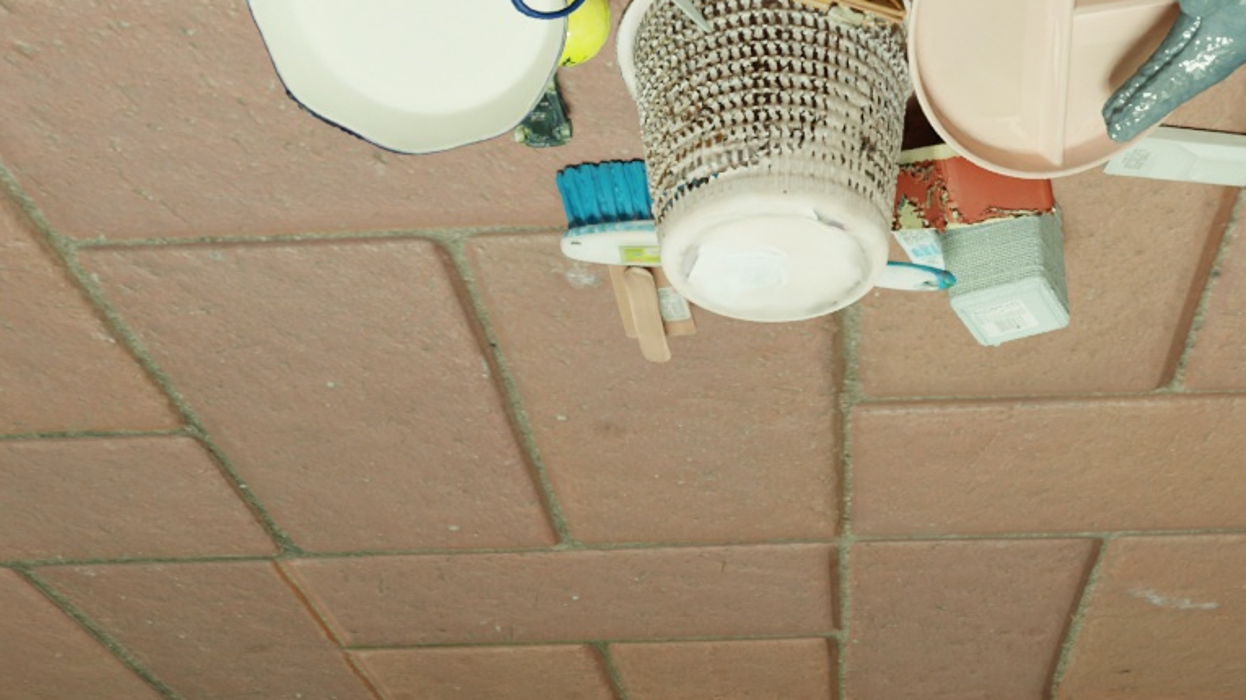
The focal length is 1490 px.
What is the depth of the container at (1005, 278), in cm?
121.1
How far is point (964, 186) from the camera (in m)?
1.054
